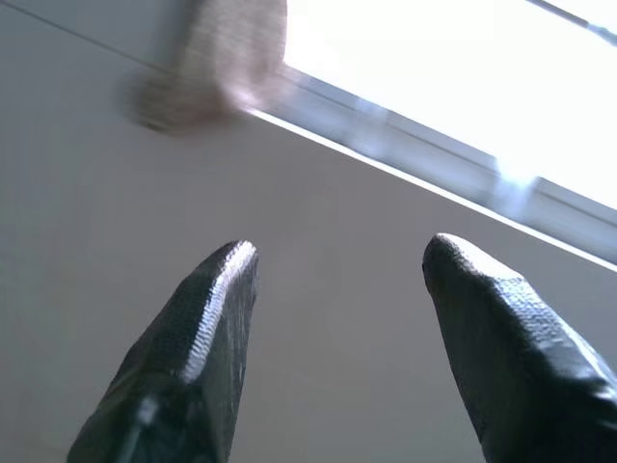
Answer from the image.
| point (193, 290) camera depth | 72 mm. |
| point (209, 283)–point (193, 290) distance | 4 mm. |
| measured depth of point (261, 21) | 292 mm. |
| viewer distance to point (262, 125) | 319 mm. |
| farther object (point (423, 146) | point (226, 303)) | Point (423, 146). |
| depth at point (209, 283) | 74 mm. |
